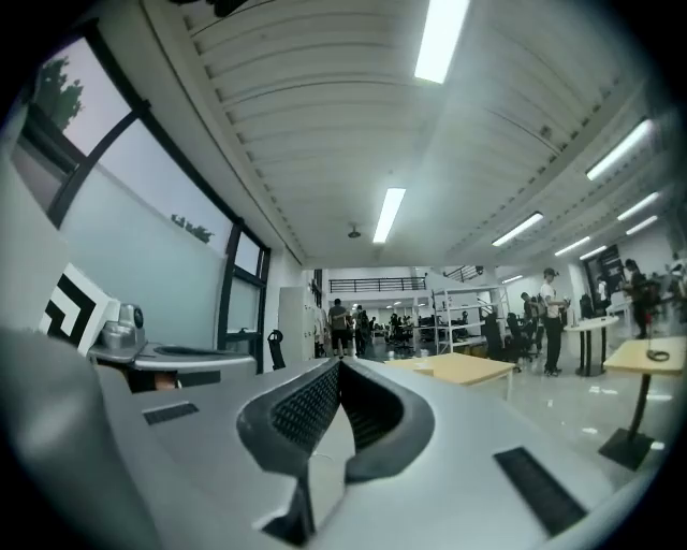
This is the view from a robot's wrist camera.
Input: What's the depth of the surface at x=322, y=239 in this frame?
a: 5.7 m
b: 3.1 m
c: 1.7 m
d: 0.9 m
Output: b
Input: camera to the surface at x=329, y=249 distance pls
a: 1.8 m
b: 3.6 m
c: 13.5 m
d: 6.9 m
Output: b
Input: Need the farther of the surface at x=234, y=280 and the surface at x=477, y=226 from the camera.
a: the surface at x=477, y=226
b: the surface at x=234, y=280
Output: a
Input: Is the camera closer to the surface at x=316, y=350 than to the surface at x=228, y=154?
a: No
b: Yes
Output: a
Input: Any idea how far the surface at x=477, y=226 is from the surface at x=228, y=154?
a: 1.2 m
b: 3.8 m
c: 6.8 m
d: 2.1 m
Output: b
